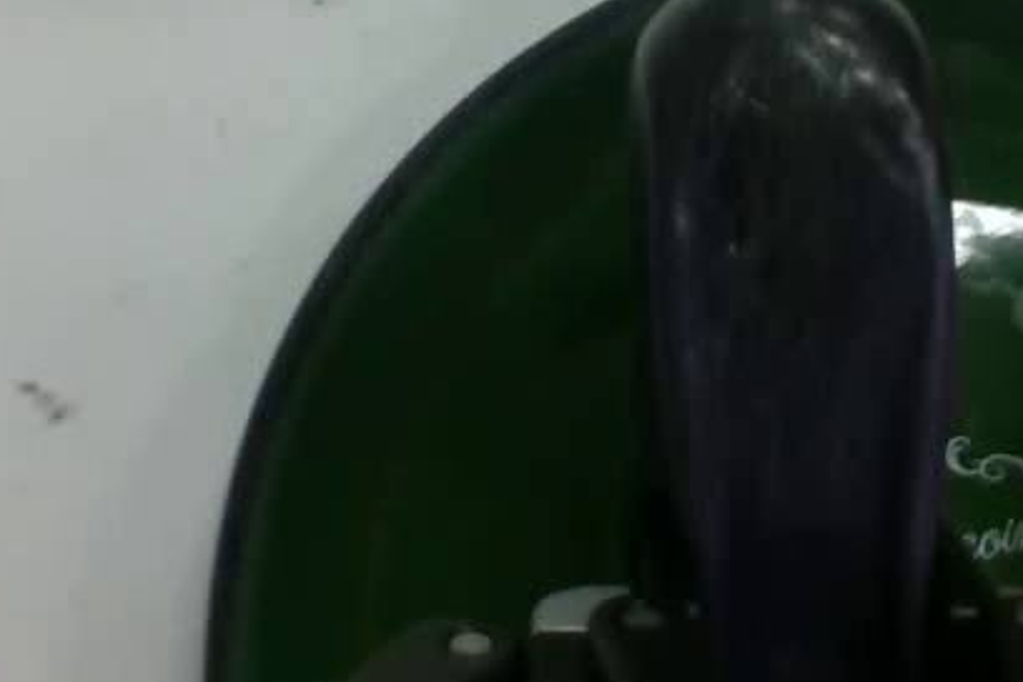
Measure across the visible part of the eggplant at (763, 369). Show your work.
Real span: about 3.0 cm
Edges: (656, 378), (948, 355)
Span in pixels = sqrt((948 - 656)^2 + (378 - 355)^2) = 293 px
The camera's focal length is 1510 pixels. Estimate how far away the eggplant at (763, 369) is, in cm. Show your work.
Depth = focal length * real span / span in pixels = 1510 * 3.0 / 293 = 15.5 cm
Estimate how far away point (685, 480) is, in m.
0.155
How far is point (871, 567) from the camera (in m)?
0.156
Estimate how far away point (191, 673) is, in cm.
25.3
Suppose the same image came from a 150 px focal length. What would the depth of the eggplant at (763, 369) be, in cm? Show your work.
Depth = focal length * real span / span in pixels = 150 * 3.0 / 293 = 1.5 cm
